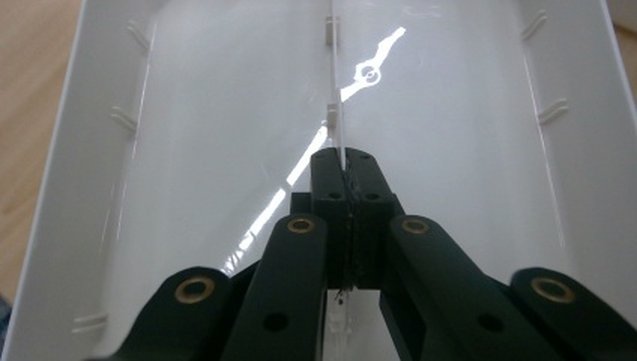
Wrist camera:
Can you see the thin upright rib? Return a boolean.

True

